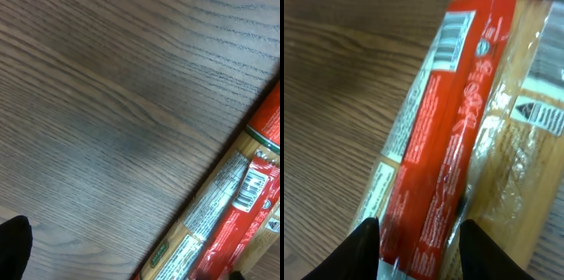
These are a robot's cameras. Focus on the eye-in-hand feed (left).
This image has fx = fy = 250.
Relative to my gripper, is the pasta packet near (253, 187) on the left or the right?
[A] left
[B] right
B

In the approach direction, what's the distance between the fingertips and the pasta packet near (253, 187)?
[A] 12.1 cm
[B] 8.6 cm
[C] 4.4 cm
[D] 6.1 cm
B

